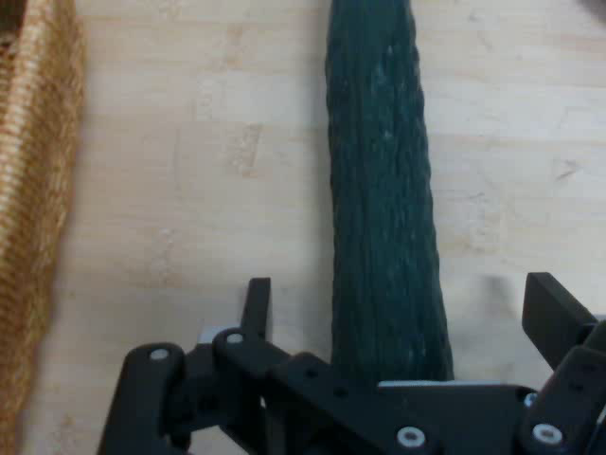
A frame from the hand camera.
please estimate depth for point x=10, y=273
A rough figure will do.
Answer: 162 millimetres
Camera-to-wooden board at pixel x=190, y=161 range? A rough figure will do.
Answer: 235 millimetres
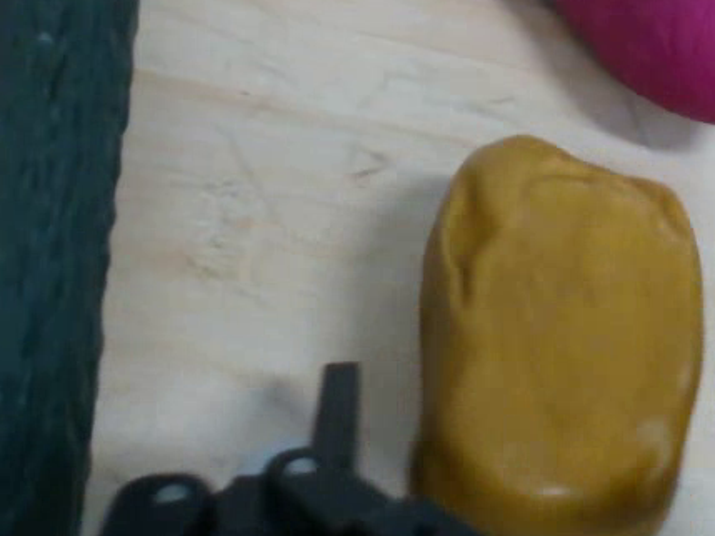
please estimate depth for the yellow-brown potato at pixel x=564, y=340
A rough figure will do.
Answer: 196 millimetres
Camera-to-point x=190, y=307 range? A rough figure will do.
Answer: 217 millimetres
